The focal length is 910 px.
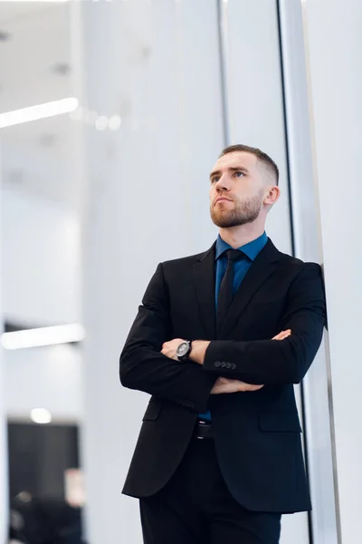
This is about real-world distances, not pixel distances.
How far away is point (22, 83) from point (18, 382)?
473 centimetres

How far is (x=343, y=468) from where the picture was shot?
2.83 meters

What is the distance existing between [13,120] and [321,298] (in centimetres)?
903

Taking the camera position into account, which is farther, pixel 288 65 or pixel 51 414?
pixel 51 414

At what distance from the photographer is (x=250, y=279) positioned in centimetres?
258

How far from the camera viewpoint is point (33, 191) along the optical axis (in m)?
13.1

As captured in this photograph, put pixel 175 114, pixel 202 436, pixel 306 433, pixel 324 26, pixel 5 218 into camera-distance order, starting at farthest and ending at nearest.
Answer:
pixel 5 218, pixel 175 114, pixel 306 433, pixel 324 26, pixel 202 436

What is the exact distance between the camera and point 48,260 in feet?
42.0

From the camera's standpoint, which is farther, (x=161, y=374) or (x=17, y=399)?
(x=17, y=399)

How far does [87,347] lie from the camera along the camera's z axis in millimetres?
7566

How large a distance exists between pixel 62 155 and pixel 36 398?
353 cm

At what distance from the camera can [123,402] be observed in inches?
230

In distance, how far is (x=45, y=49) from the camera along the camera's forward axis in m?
9.18

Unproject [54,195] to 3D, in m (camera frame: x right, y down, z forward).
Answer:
(-1.85, -1.12, 13.27)

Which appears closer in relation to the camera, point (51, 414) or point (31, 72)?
point (31, 72)

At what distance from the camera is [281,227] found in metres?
3.81

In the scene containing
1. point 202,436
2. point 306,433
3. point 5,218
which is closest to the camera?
point 202,436

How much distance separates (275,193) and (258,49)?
1.54m

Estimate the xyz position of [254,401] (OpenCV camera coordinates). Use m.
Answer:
(0.20, 0.35, 2.44)

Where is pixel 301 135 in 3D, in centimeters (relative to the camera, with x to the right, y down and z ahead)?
(51, -58, 383)

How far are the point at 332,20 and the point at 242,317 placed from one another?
108 centimetres

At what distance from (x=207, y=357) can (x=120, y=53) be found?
4511mm

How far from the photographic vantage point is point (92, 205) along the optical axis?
7.55 meters
